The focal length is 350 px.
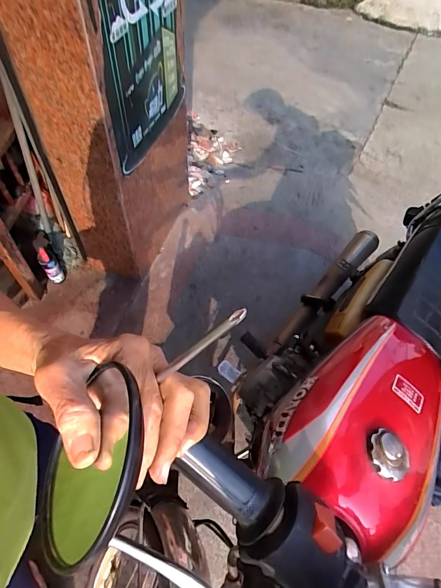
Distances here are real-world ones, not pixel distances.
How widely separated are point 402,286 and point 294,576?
719mm

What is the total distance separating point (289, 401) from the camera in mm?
596

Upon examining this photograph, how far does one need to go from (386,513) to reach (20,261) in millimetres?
1310

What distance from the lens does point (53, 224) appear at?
4.733 feet

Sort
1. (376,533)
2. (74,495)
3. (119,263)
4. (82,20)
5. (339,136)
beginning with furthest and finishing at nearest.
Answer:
1. (339,136)
2. (119,263)
3. (82,20)
4. (376,533)
5. (74,495)

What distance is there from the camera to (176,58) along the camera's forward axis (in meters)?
1.208

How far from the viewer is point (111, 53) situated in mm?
907

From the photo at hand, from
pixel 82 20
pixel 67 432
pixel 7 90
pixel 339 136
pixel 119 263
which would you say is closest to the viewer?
pixel 67 432

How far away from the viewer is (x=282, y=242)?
1818 mm

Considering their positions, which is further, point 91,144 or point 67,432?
point 91,144

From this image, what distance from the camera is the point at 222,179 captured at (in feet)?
6.976

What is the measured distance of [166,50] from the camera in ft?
3.600

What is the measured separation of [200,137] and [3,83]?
1.434 meters

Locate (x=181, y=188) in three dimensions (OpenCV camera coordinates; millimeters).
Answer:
(-207, -550, 1834)

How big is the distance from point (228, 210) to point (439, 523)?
5.158 ft

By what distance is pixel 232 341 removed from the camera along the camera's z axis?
148.1 cm

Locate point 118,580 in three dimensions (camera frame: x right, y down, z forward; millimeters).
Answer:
(-275, 772, 945)

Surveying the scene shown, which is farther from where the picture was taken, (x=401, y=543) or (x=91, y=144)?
(x=91, y=144)

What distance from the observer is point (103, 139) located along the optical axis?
3.251ft

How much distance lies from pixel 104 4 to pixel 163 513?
1158 mm

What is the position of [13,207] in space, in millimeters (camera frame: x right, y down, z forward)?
(-737, -308, 1245)

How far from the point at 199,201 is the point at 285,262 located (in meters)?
0.581

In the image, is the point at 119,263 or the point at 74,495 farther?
the point at 119,263
